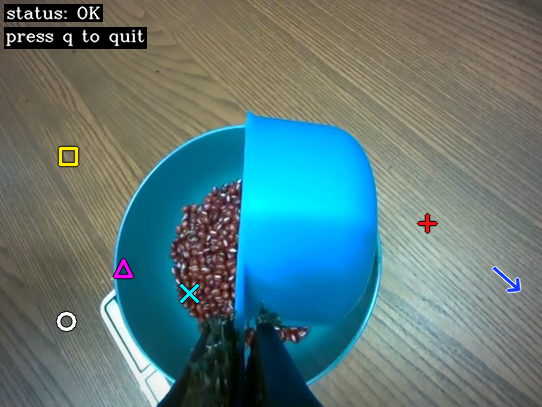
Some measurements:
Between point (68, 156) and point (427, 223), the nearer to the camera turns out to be point (427, 223).
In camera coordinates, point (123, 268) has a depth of 0.239m.
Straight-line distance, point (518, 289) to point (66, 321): 0.388m.
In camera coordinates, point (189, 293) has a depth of 0.274m.
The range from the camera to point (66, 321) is 0.338m.
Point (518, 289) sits 0.283m from the camera.
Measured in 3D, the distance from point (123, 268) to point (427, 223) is 0.238m.
